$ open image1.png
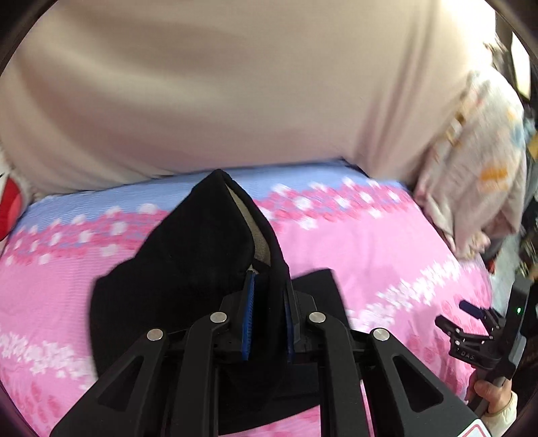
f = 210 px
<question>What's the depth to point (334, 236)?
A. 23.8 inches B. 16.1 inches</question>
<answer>B. 16.1 inches</answer>
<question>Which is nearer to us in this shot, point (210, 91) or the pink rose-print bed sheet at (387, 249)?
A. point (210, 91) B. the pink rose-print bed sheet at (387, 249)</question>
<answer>A. point (210, 91)</answer>
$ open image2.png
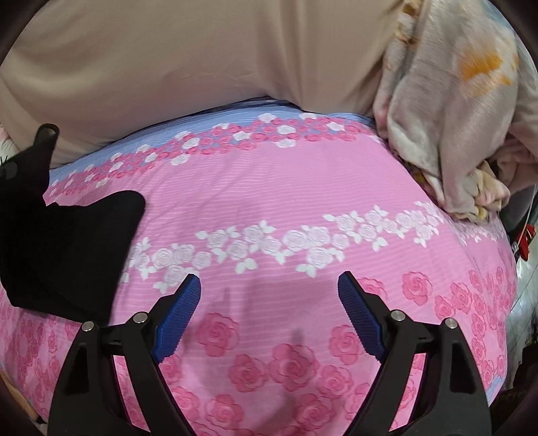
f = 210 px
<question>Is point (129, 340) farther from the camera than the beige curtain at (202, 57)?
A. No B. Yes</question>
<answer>A. No</answer>
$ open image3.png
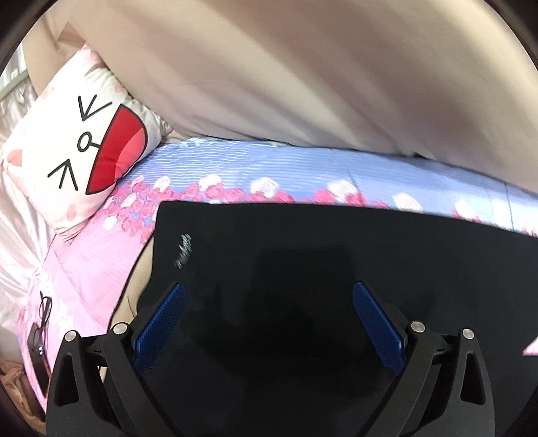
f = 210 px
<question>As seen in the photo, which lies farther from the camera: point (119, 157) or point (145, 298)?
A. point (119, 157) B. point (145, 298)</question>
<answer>A. point (119, 157)</answer>
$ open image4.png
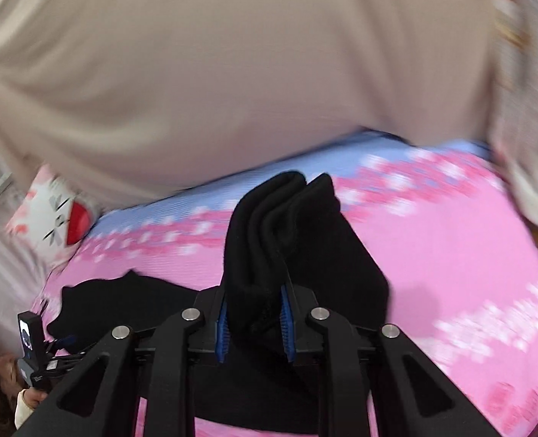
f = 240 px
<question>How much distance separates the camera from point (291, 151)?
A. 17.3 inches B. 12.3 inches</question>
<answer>A. 17.3 inches</answer>
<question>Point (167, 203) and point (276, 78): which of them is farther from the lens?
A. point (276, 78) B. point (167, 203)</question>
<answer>B. point (167, 203)</answer>
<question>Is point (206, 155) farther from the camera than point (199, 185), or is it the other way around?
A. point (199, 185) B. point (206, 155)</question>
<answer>A. point (199, 185)</answer>
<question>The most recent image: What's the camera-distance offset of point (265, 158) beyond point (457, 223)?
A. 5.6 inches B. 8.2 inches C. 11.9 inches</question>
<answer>B. 8.2 inches</answer>
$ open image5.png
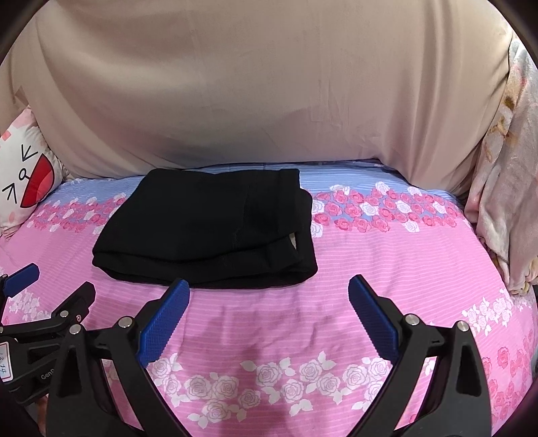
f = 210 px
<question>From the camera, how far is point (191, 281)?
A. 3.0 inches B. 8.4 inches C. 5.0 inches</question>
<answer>B. 8.4 inches</answer>
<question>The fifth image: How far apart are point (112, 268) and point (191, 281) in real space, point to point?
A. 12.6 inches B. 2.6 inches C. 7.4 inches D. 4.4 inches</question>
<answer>D. 4.4 inches</answer>
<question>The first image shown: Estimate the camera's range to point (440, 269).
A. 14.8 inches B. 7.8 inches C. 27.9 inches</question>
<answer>A. 14.8 inches</answer>
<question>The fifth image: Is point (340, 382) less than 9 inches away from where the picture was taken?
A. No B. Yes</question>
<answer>B. Yes</answer>
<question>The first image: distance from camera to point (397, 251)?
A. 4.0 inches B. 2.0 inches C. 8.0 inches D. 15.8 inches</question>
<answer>D. 15.8 inches</answer>
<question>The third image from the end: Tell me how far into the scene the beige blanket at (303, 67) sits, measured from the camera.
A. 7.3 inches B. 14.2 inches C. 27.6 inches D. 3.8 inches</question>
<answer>A. 7.3 inches</answer>
